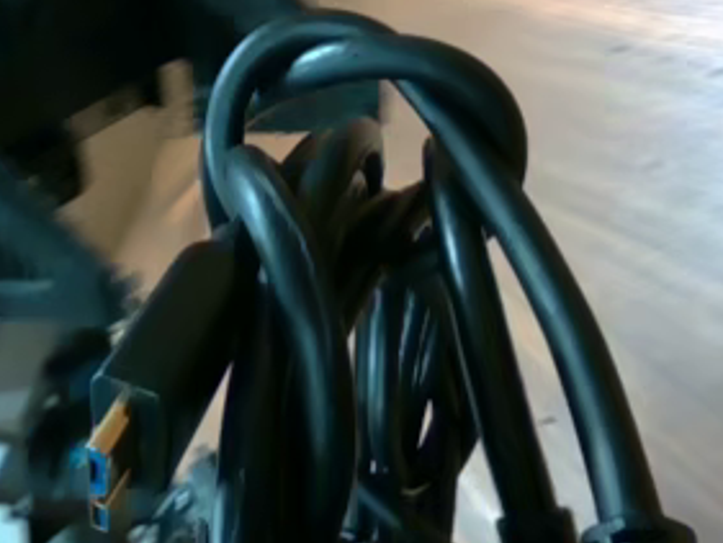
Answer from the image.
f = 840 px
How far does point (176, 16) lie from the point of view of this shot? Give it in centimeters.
22.6
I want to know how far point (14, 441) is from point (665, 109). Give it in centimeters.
244.1
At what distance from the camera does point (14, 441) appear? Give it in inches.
95.7
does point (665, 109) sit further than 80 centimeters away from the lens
no
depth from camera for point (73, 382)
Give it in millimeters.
2282
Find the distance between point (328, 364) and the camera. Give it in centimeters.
8.7
